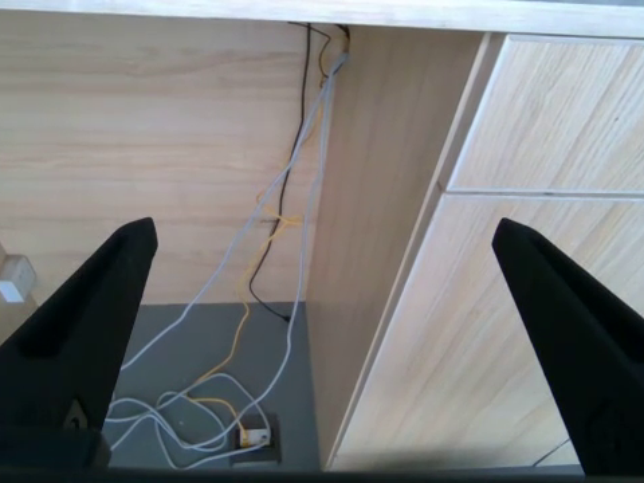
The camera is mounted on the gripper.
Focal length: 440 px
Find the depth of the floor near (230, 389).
Around 101.3 cm
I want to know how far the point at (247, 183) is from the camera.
Around 89.7 cm
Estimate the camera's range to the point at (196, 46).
Around 70.5 cm
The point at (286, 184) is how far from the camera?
Around 90.1 cm
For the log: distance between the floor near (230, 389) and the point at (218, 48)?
Around 72.6 cm
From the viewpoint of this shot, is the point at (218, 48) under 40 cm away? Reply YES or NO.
NO
